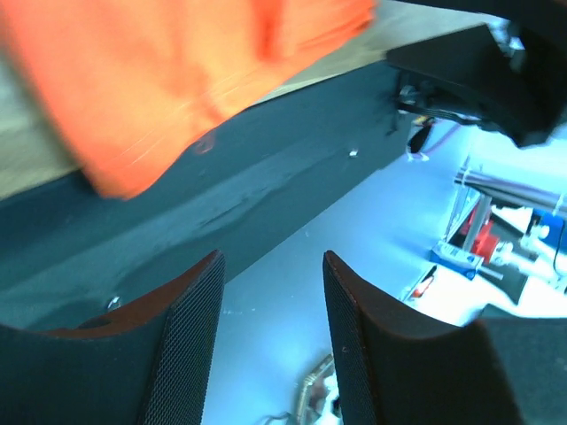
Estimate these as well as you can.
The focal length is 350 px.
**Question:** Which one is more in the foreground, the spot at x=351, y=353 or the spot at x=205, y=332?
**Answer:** spot at x=351, y=353

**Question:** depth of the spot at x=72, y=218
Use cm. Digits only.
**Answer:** 15.7

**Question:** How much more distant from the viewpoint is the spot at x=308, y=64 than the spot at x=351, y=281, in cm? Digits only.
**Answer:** 11.9

